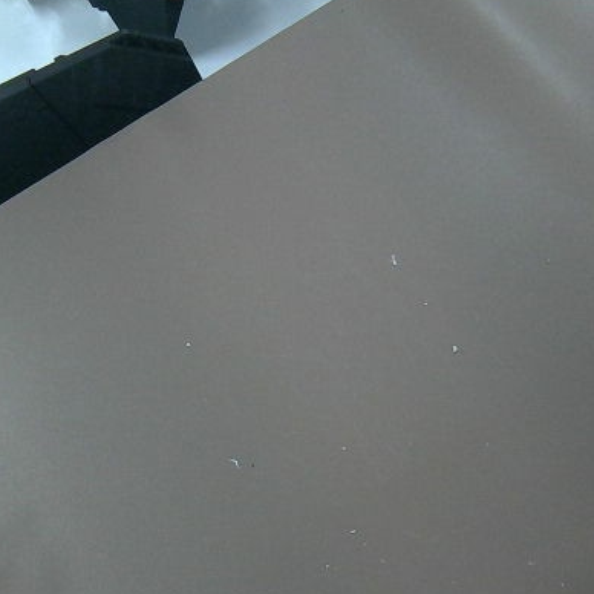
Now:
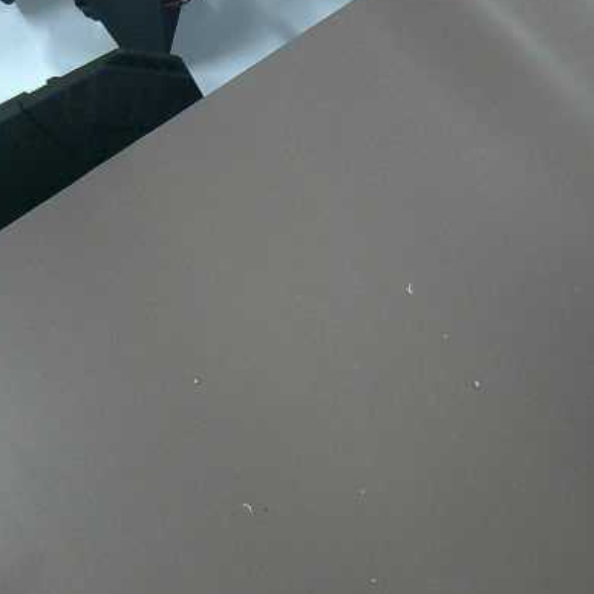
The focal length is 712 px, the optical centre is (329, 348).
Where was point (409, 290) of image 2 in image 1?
[393, 261]
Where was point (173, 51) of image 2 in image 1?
[176, 36]
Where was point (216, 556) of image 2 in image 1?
[204, 508]
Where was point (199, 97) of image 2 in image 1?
[199, 79]
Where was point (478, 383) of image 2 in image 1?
[456, 348]
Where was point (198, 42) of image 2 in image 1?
[199, 31]
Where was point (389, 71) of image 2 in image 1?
[379, 57]
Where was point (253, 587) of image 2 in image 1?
[238, 537]
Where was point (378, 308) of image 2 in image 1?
[364, 277]
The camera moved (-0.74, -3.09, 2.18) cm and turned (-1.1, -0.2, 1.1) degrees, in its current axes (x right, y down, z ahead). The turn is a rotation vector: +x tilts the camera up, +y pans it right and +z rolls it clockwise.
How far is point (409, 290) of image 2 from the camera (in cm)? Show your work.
In image 1: (393, 261)
Lens distortion: small
Corrected for the turn = (393, 261) rotated by (1.1, 0.2, -1.1) degrees = (394, 246)
Disparity in y = 246 − 290 = -44 px
Pixels from centre = 246 − 348 = -102 px
Depth = (focal length × move down − pixels from centre × move ahead) / disparity = (712 × (-3.09) − (-102) × 2.18) / (-44) = (-2200.08 − (-222.36)) / (-44) = -1977.72 / (-44) = 44.9 cm
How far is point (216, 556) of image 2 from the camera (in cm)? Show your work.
In image 1: (204, 508)
Lens distortion: small
Corrected for the turn = (204, 508) rotated by (1.1, 0.2, -1.1) degrees = (210, 496)
Disparity in y = 496 − 556 = -60 px
Pixels from centre = 496 − 348 = 148 px
Depth = (focal length × move down − pixels from centre × move ahead) / disparity = (712 × (-3.09) − 148 × 2.18) / (-60) = (-2200.08 − 322.64) / (-60) = -2522.72 / (-60) = 42.0 cm
